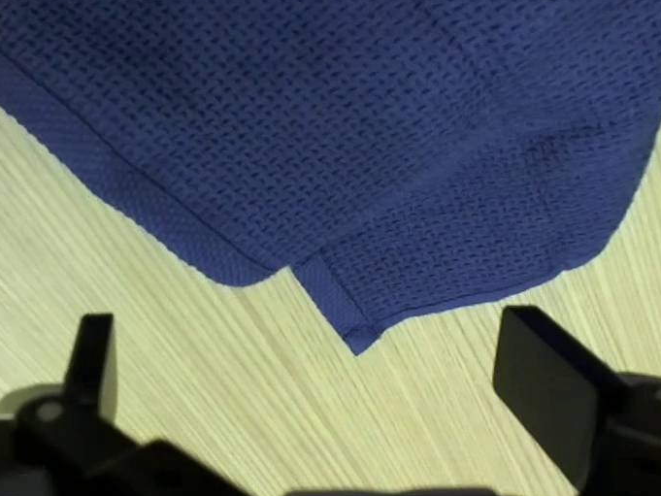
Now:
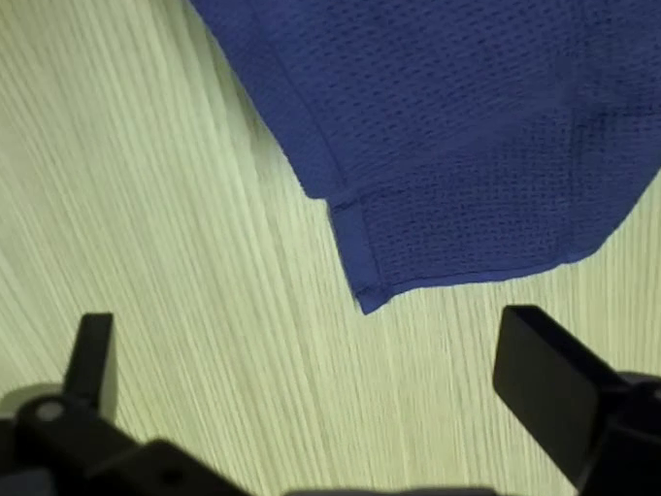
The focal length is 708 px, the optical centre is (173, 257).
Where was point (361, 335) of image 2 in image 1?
[363, 369]
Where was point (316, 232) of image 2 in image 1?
[285, 288]
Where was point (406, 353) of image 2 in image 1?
[417, 377]
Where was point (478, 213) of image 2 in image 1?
[451, 240]
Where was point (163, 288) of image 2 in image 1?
[146, 365]
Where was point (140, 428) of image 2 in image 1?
hidden
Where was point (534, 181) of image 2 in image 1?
[502, 203]
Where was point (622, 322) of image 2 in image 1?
out of view
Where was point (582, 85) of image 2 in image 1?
[511, 120]
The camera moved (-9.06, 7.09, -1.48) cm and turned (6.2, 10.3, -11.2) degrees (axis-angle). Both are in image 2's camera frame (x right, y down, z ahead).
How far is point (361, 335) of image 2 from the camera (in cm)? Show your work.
Same point in image 1: (363, 369)
Lens distortion: small
Without the rotation = (363, 369) rotated by (-6.2, -10.3, 11.2) degrees = (203, 467)
Shift in x = 203 − 361 = -158 px
Pixels from centre = 203 − 173 = 30 px
Depth = (focal length × move right − pixels from centre × move ahead) / shift = (708 × (-9.06) − 30 × (-1.48)) / (-158) = (-6414.48 − (-44.4)) / (-158) = -6370.08 / (-158) = 40.3 cm
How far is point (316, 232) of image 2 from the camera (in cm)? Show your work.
Same point in image 1: (285, 288)
Lens distortion: small
Without the rotation = (285, 288) rotated by (-6.2, -10.3, 11.2) degrees = (142, 373)
Shift in x = 142 − 316 = -174 px
Pixels from centre = 142 − 173 = -31 px
Depth = (focal length × move right − pixels from centre × move ahead) / shift = (708 × (-9.06) − (-31) × (-1.48)) / (-174) = (-6414.48 − 45.88) / (-174) = -6460.36 / (-174) = 37.1 cm
